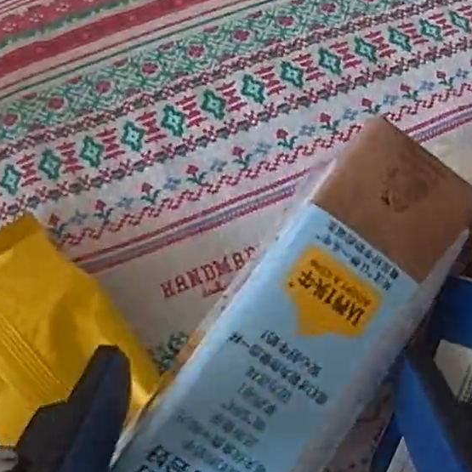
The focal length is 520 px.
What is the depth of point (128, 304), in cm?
17.6
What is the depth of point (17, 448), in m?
0.08
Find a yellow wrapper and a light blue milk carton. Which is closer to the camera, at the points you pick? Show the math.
Yellow wrapper: at (19, 321), depth ≈ 14.6 cm
Light blue milk carton: at (283, 380), depth ≈ 10.0 cm
Comparison: 10.0 < 14.6
Answer: light blue milk carton
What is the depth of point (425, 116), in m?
0.20
